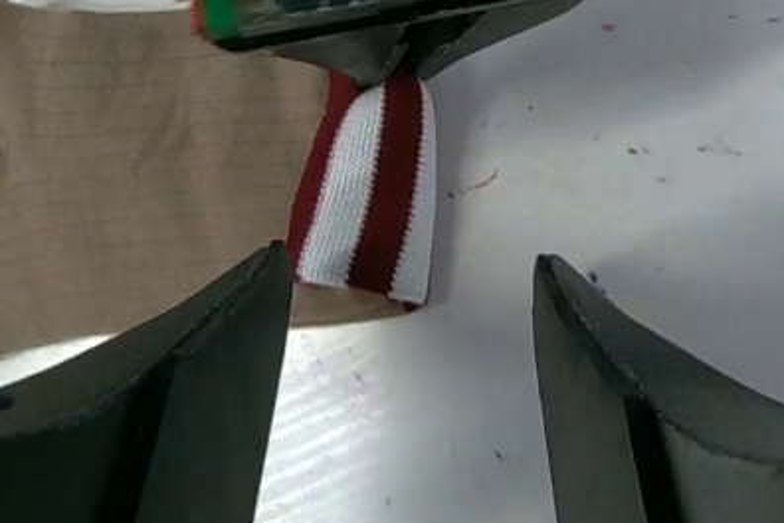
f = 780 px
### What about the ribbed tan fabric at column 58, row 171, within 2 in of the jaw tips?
nope

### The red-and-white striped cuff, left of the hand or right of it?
left

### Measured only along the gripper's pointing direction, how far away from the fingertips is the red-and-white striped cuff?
~0.8 in

